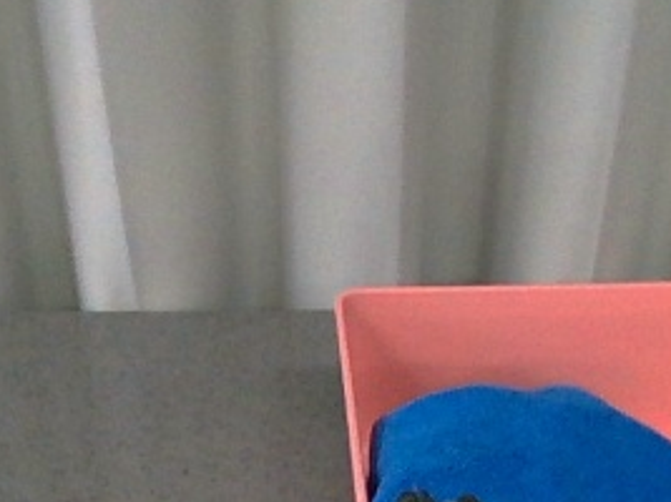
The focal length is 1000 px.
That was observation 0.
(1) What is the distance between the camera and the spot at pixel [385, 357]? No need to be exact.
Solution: 567 millimeters
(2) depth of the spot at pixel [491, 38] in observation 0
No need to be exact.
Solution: 675 millimeters
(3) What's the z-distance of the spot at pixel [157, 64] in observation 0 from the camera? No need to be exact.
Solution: 654 millimeters
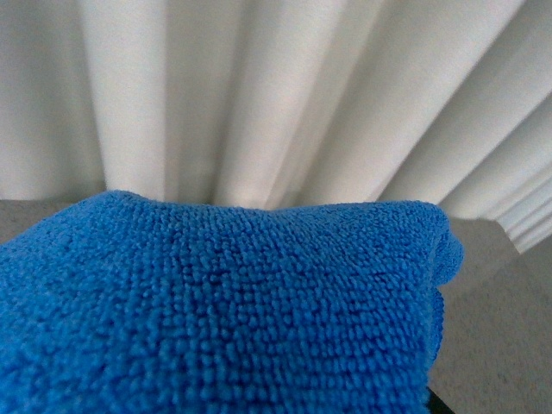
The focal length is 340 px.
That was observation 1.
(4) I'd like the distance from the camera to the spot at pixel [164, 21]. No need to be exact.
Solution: 278 millimeters
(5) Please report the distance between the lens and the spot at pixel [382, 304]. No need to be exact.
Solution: 69 millimeters
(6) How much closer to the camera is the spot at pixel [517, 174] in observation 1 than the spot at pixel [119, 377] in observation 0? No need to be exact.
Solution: 121 millimeters
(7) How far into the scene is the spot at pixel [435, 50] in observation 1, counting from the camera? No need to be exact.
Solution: 346 millimeters
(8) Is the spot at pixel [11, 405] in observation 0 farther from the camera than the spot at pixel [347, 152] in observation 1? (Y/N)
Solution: Y
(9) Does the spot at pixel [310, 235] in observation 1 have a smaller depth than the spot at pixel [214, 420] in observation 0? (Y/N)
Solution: Y
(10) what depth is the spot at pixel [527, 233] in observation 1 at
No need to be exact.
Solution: 642 millimeters
